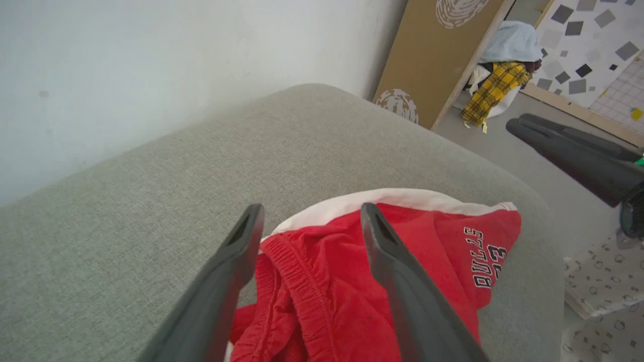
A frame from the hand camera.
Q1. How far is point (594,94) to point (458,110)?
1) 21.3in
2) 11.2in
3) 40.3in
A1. 3) 40.3in

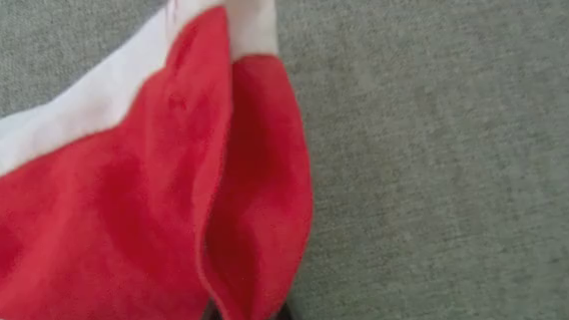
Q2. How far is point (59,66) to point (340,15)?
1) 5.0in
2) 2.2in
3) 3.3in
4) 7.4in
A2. 3) 3.3in

